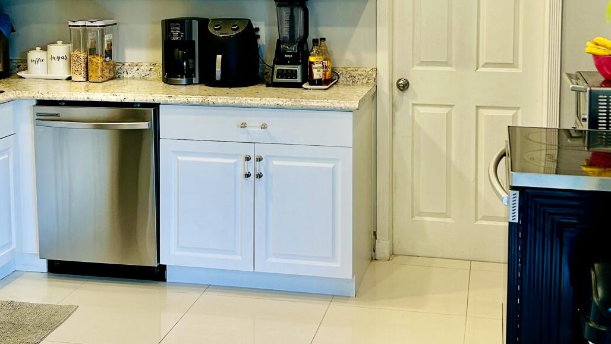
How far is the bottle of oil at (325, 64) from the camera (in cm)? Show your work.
Opposite edges: (324, 37), (328, 84)
Actual span ~ 24.1 cm
Span in the image = sqrt((328 - 324)**2 + (84 - 37)**2) = 47 px
Focal length ~ 890 px
Depth = focal length * actual span / span in the image = 890 * 24.1 / 47 = 456.4 cm
